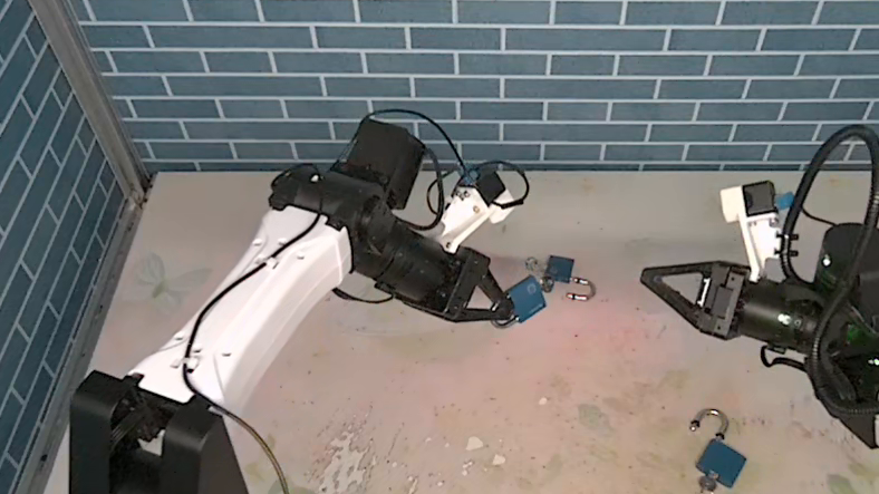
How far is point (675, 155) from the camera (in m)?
1.254
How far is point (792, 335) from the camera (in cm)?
72.9
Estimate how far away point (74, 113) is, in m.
1.117
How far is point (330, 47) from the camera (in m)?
1.094
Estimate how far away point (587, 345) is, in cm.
105.0
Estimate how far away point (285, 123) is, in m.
1.187
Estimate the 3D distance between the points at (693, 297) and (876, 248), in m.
0.443
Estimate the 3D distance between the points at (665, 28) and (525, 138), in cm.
26.5
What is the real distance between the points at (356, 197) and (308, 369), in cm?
46.7
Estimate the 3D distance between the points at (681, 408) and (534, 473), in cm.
20.0
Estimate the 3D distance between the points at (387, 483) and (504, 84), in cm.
55.7
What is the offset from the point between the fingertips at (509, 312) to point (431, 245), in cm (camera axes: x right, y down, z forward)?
-7.2, -6.6, -7.2
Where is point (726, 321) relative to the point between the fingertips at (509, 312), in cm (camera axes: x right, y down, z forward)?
19.1, 0.1, -9.2
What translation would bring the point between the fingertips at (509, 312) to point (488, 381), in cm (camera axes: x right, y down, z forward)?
-2.3, 10.0, 19.9
